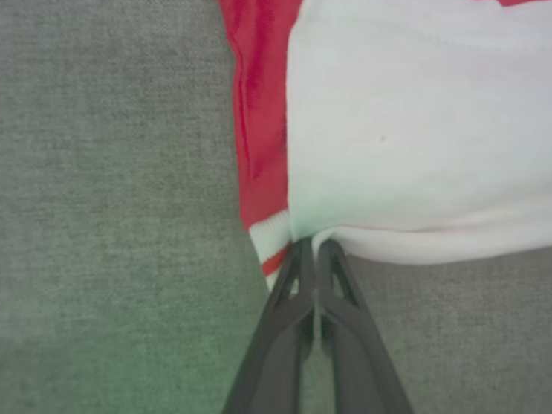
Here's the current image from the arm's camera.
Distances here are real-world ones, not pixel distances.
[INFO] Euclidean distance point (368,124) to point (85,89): 82 mm
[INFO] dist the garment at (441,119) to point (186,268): 85 mm
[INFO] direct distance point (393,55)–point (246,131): 48 mm
